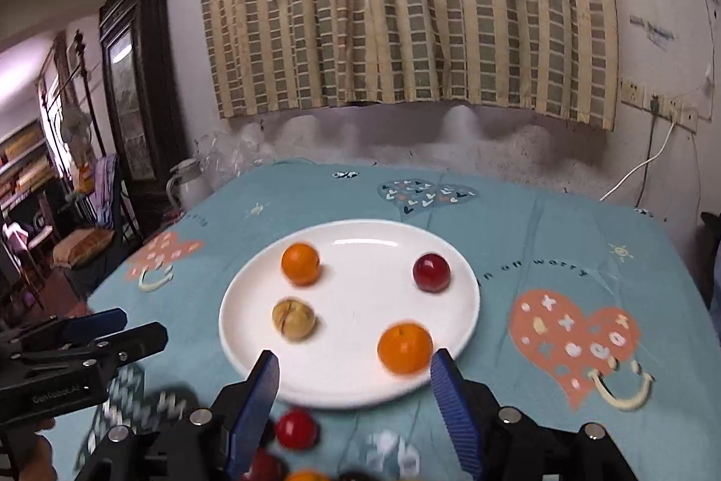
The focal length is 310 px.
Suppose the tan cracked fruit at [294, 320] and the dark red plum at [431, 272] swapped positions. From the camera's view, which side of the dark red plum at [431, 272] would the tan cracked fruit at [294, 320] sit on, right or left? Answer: right
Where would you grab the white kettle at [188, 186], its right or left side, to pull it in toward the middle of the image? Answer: right
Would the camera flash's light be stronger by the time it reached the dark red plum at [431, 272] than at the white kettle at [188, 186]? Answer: yes
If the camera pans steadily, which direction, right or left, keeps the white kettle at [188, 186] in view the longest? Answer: left
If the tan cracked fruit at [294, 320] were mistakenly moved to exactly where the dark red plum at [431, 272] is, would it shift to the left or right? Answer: right
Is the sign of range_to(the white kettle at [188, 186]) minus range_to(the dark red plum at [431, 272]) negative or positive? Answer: positive
